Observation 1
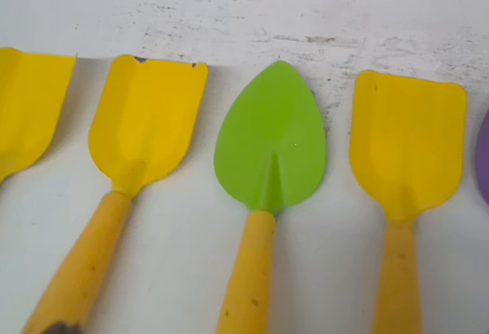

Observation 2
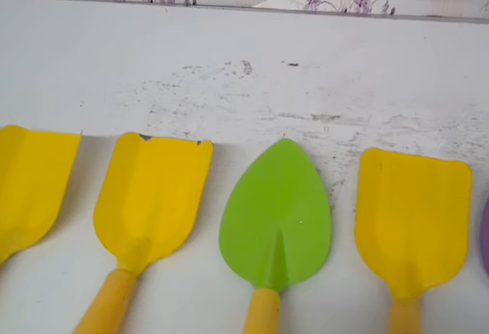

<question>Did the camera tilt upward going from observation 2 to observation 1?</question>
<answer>no</answer>
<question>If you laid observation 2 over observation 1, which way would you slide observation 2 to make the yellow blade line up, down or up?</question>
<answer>up</answer>
